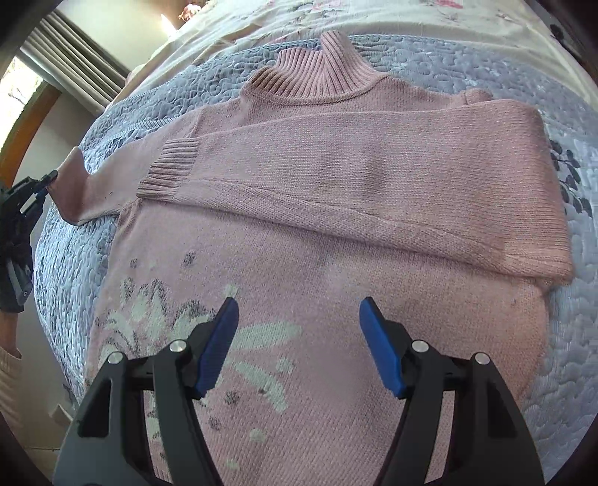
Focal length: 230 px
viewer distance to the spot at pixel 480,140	5.1 in
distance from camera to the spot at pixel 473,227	4.7 in
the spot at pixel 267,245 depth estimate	6.8 in
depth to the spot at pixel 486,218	4.6 in
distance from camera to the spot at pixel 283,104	8.9 in
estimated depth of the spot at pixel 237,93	10.9 in
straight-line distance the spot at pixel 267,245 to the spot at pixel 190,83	14.2 in
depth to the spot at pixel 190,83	11.8 in
